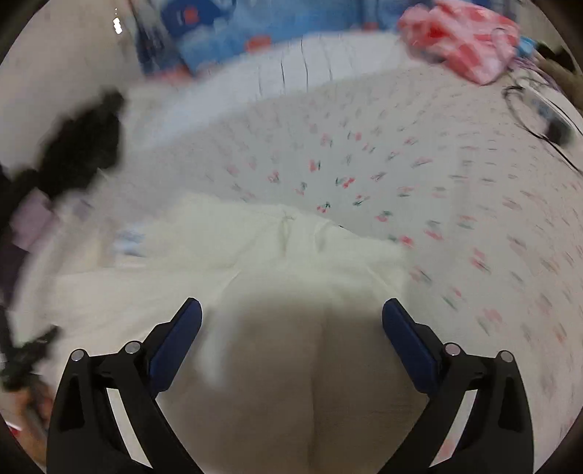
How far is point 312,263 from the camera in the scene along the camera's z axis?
162 mm

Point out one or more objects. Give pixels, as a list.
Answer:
- black cable (542, 137)

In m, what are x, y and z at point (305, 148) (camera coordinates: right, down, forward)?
(0.016, -0.101, 0.245)

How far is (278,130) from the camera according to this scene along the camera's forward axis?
29.1cm

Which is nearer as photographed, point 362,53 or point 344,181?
point 344,181

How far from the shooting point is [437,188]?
16.2 centimetres

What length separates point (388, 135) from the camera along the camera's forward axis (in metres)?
0.217

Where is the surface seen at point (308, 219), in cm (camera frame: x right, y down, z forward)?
(1.4, -1.4, 18.9)

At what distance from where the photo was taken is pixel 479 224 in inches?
5.20

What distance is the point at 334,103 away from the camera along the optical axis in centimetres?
29.1

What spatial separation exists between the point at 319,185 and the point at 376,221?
6.8 cm

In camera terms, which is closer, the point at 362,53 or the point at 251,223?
the point at 251,223

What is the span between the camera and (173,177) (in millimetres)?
323

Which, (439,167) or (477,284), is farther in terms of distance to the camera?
(439,167)

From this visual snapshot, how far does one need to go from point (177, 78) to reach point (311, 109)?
0.685 m

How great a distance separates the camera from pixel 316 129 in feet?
0.856

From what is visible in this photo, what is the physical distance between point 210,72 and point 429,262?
0.798 meters

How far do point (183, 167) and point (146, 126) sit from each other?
1.292 feet
